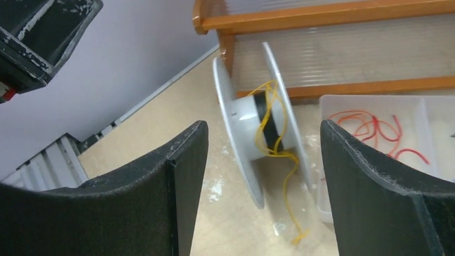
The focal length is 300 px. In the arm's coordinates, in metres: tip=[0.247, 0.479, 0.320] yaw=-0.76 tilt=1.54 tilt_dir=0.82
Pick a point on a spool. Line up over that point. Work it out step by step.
Spool: pixel (242, 109)
Going straight down, the gripper lands at: (302, 245)
Offset right in the picture ≈ -0.051 m
Offset up in the picture ≈ 0.116 m
Picture right, in the arm's axes = (cos(yaw), sin(yaw)) = (cos(-0.76), sin(-0.76)) = (0.725, -0.689)
Picture up, in the arm's axes = (-sin(yaw), cos(yaw)) = (0.689, 0.725)
Move = offset right × picture right + offset up × picture up = -0.051 × (0.725, -0.689) + 0.116 × (0.689, 0.725) = (0.043, 0.119) m
New position = tip + move = (0.247, 0.479) + (0.043, 0.119) = (0.290, 0.598) m
Length of the move = √(0.043² + 0.119²) = 0.127 m
Lined up before the move (within 0.02 m)? 0.127 ≥ 0.02, so no
